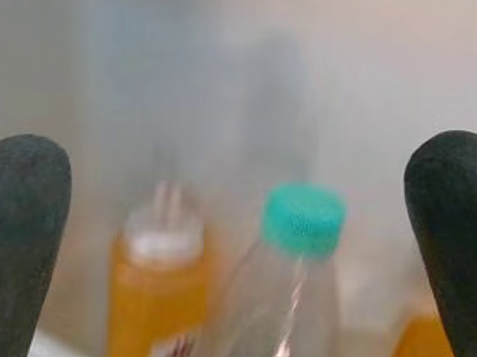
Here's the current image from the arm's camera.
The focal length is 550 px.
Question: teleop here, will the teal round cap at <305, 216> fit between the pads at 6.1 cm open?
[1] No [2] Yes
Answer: [2]

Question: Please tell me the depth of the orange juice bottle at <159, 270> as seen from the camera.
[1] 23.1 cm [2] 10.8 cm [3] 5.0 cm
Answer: [1]

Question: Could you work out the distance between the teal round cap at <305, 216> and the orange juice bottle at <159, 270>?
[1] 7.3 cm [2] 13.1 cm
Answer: [1]

